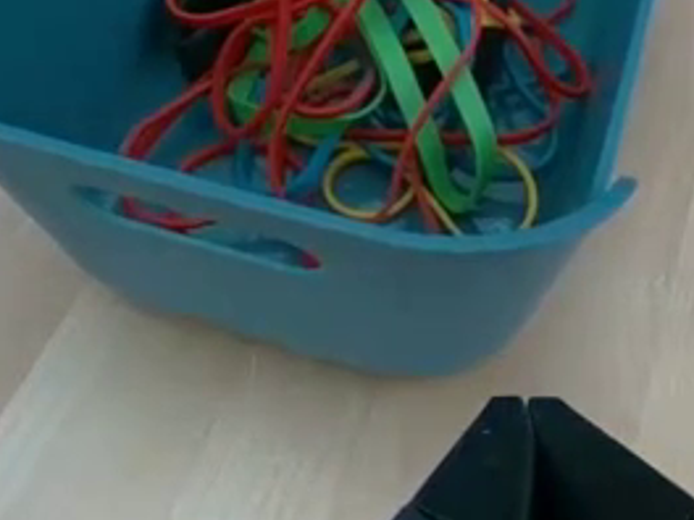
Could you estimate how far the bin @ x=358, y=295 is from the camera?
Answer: roughly 15.7 centimetres
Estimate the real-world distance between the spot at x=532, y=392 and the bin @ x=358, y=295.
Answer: roughly 6.6 centimetres
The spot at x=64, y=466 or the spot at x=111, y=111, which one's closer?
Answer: the spot at x=64, y=466
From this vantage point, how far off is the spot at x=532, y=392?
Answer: roughly 20.1 centimetres
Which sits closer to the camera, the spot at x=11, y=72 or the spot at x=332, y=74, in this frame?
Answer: the spot at x=11, y=72
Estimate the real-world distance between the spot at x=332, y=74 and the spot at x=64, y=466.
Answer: roughly 11.9 centimetres
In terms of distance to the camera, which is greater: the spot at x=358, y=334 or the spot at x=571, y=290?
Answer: the spot at x=571, y=290
